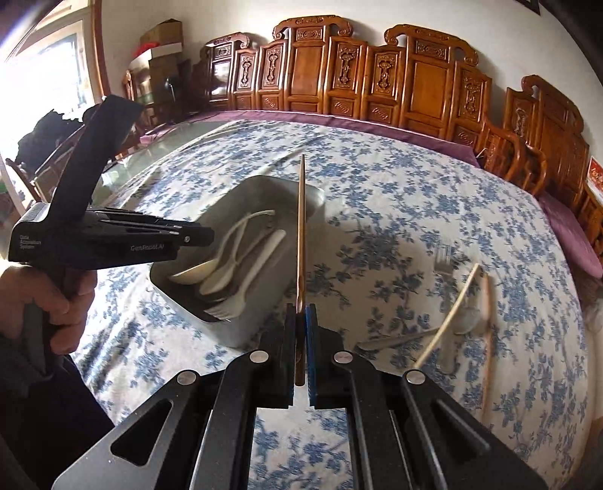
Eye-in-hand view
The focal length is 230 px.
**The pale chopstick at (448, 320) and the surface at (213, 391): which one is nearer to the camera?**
the surface at (213, 391)

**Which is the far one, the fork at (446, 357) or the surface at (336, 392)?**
the fork at (446, 357)

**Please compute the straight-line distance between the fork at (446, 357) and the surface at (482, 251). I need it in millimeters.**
193 millimeters

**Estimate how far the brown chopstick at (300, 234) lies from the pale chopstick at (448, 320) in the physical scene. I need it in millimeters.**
189 millimeters

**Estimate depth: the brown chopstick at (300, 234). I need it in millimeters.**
161 millimeters

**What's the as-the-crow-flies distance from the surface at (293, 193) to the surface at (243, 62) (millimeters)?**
1564 millimeters

